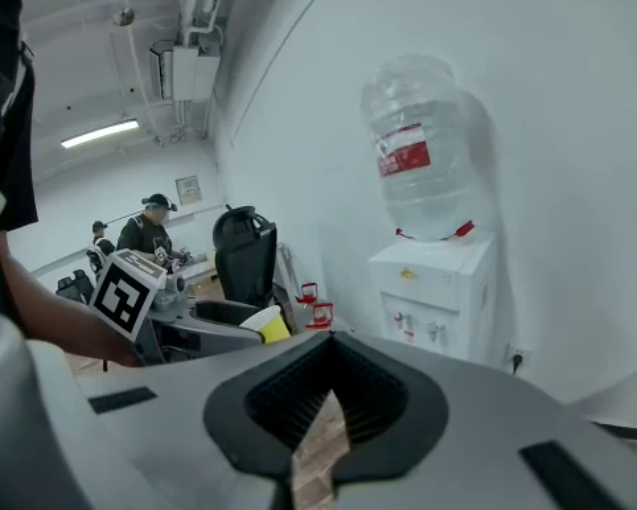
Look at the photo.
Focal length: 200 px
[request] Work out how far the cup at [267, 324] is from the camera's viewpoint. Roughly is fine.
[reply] Its depth is about 9 inches.
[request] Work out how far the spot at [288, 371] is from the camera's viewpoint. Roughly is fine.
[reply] Its depth is about 3 inches.
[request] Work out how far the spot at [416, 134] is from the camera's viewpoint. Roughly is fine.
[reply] Its depth is about 14 inches.
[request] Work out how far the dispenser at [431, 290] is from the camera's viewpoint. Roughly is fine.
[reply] Its depth is about 16 inches.
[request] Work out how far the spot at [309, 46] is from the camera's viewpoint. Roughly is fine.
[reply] Its depth is about 28 inches.
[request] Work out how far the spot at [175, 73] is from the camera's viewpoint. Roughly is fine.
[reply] Its depth is about 51 inches.
